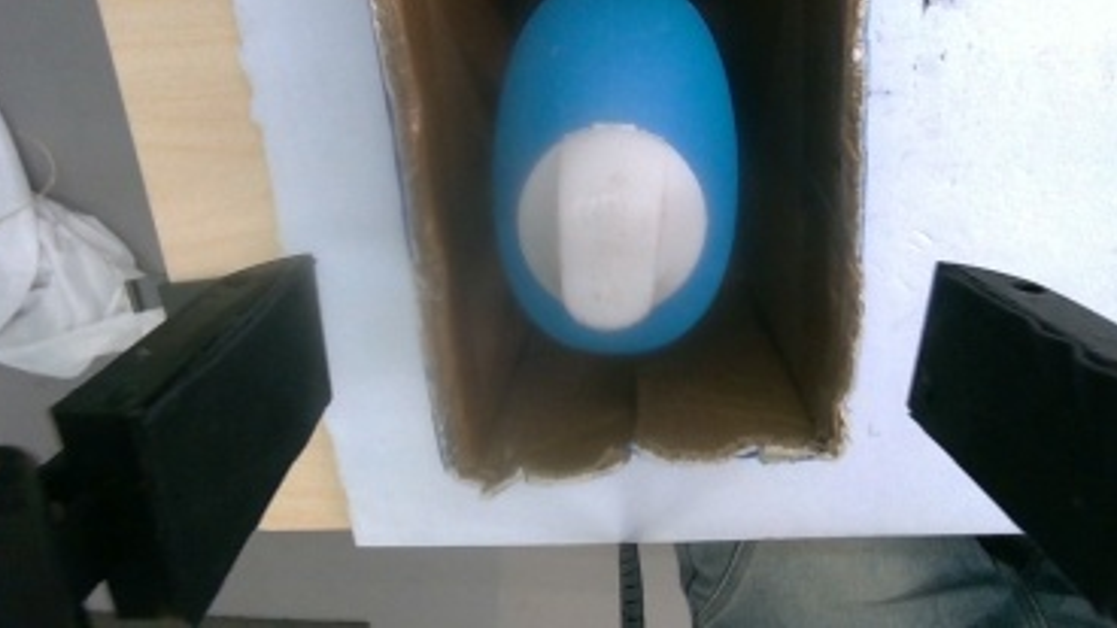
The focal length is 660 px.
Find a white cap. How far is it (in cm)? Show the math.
Position in the image: (611, 216)
Edge pixels: (542, 285), (681, 158)
Size in the image = √((681 − 542)² + (285 − 158)²) = 188 px
True size ≈ 3.2 cm
Depth = focal length × true size ÷ size in the image = 660 × 3.2 ÷ 188 = 11.2 cm
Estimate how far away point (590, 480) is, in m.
0.34
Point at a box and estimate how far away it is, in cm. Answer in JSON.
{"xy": [544, 408], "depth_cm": 18.4}
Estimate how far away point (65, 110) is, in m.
1.02
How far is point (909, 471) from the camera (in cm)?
32.1
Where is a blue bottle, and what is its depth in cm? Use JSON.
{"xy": [617, 122], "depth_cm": 12.0}
